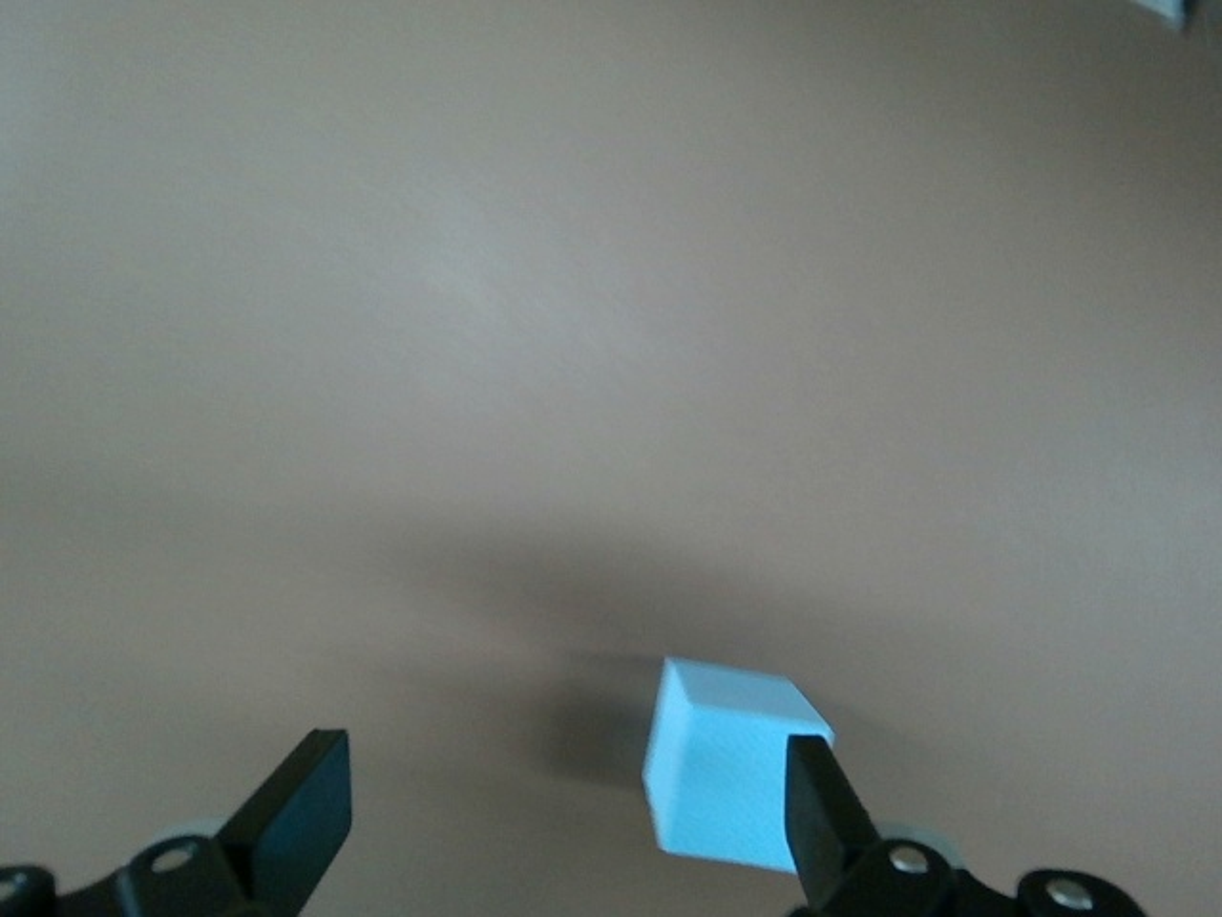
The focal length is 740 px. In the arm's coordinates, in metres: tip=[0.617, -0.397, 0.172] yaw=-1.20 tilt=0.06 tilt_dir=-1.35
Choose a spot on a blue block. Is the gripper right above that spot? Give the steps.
Blue block: at (722, 721)
Where the gripper would land: (572, 563)
Gap right in the picture: about 0.057 m
Gap up in the picture: about -0.049 m
Picture right, in the arm's axes = (cos(yaw), sin(yaw)) = (cos(-1.20), sin(-1.20)) = (0.362, -0.932)
Picture up, in the arm's axes = (-sin(yaw), cos(yaw)) = (0.932, 0.362)
Move = gap right * picture right + gap up * picture up = 0.057 * (0.362, -0.932) + (-0.049) * (0.932, 0.362) = (-0.025, -0.071) m
Goal = tip + move = (0.617, -0.397) + (-0.025, -0.071) = (0.592, -0.468) m
Length of the move = sqrt((-0.025)^2 + (-0.071)^2) = 0.075 m
Lined up (within 0.02 m)? 0.075 >= 0.02, so no
